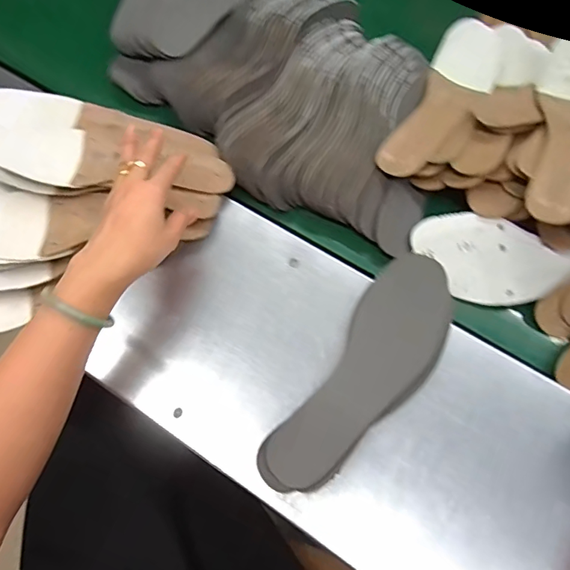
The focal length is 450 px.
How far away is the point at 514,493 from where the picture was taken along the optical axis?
398 mm

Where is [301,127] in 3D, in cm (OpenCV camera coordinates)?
(2.0, -19.1, 54.8)

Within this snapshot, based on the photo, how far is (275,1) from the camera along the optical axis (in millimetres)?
597

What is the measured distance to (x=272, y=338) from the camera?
0.46 meters

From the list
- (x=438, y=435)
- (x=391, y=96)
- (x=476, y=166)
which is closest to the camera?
(x=438, y=435)

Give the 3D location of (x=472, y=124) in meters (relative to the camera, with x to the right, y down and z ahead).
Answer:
(0.223, -0.190, 0.533)

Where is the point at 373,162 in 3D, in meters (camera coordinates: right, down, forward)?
(0.105, -0.145, 0.534)

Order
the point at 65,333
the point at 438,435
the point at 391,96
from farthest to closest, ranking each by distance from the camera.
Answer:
the point at 391,96, the point at 438,435, the point at 65,333

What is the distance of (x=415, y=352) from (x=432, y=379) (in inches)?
1.69

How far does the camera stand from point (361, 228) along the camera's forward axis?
1.698ft

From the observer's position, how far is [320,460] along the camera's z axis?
38.9 cm

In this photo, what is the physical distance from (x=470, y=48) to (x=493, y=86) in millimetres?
77

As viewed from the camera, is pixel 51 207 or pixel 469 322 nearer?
pixel 51 207

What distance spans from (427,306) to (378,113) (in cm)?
26.3

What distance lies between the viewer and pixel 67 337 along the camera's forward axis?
1.150 feet

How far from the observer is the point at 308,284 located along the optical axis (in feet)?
1.60

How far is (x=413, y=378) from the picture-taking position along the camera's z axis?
0.42 meters

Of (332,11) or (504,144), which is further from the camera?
(332,11)

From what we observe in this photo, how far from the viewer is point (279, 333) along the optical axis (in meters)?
0.46

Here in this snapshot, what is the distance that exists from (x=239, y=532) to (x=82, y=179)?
431 millimetres

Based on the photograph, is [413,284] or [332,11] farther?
[332,11]

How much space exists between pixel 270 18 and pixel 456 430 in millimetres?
548

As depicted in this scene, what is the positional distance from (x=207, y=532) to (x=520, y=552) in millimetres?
330
